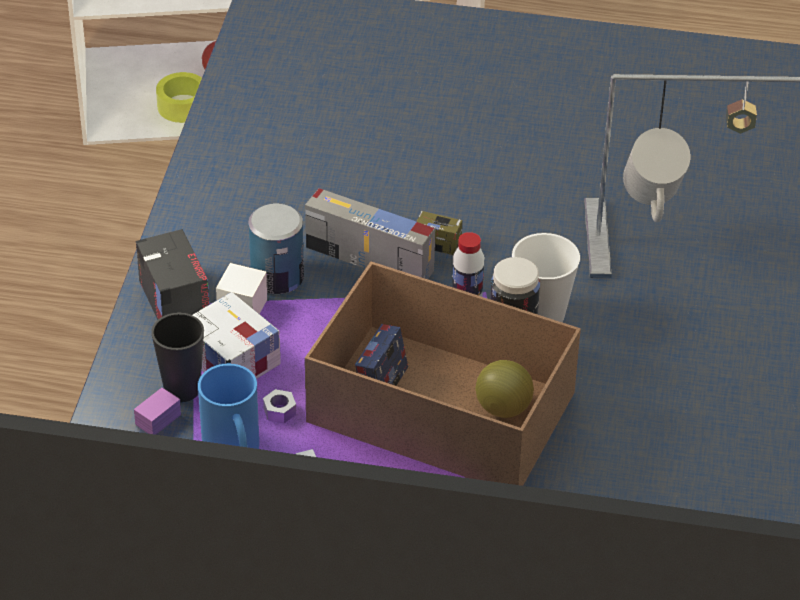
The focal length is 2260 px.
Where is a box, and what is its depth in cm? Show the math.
Pixel: (238, 336)
Edge pixels: (204, 341), (277, 329)
Apparent size = √((277 - 204)² + (341 - 329)²) = 74 px
Real size ≈ 9.8 cm
Depth = focal length × real size / apparent size = 2260 × 9.8 / 74 = 299.3 cm
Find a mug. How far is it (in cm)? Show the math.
Pixel: (656, 168)
Edge pixels: (629, 158), (679, 184)
Apparent size = √((679 - 629)² + (184 - 158)²) = 56 px
Real size ≈ 7.6 cm
Depth = focal length × real size / apparent size = 2260 × 7.6 / 56 = 306.7 cm
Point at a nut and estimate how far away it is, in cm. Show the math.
Pixel: (279, 400)
Edge pixels: (264, 406), (295, 406)
Apparent size = 295 - 264 = 31 px
Real size ≈ 4.1 cm
Depth = focal length × real size / apparent size = 2260 × 4.1 / 31 = 298.9 cm
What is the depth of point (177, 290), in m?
3.042
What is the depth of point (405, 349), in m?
3.063
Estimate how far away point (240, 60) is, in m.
3.521
